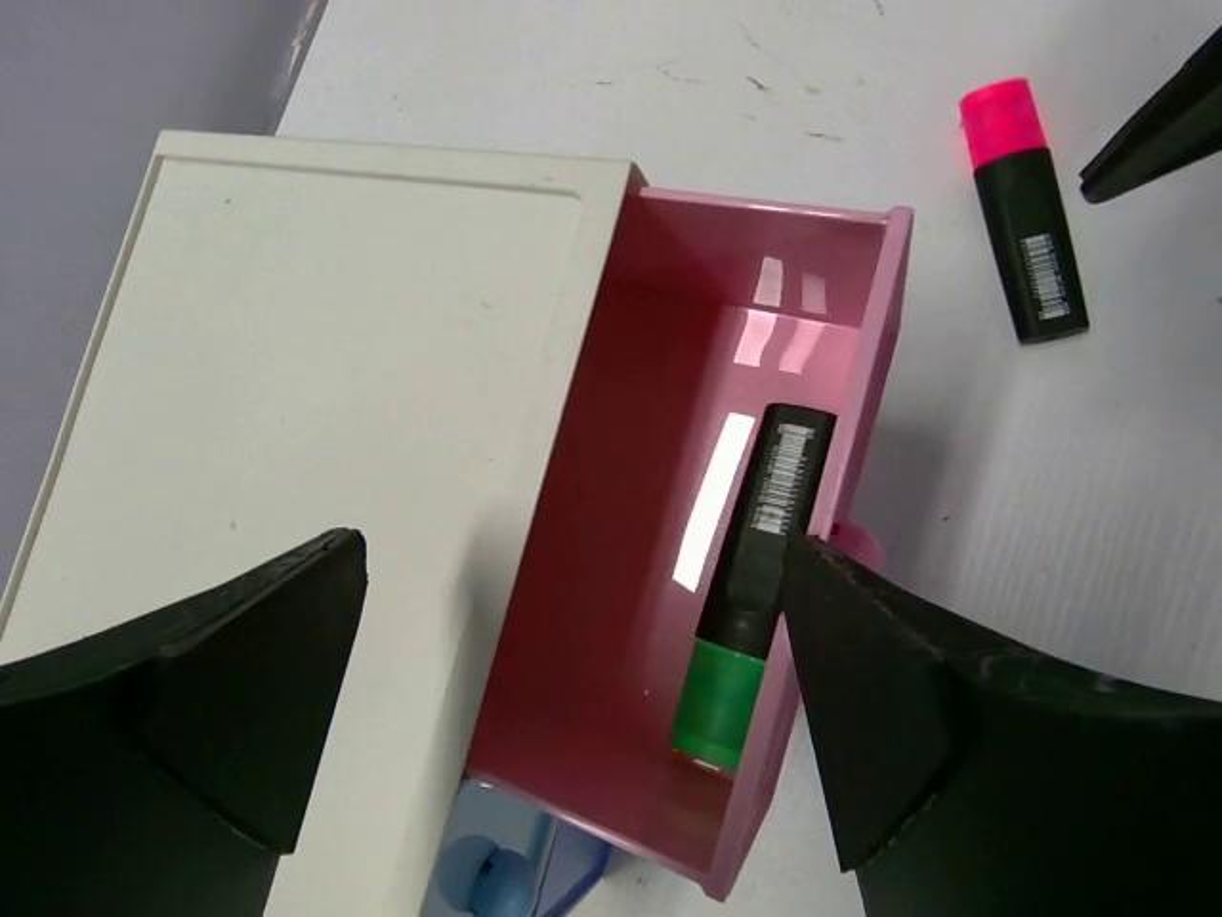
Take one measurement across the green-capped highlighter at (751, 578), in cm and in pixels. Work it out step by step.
Actual span ≈ 10.5 cm
Edge pixels: (699, 762), (800, 408)
Span in the image = sqrt((800 - 699)^2 + (762 - 408)^2) = 368 px
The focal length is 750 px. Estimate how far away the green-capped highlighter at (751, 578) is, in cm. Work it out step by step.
Depth = focal length * actual span / span in the image = 750 * 10.5 / 368 = 21.4 cm
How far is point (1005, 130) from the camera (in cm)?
28.9
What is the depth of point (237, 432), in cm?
21.1
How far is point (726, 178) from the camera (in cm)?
34.6
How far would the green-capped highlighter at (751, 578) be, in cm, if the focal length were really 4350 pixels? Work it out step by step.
Depth = focal length * actual span / span in the image = 4350 * 10.5 / 368 = 124.1 cm
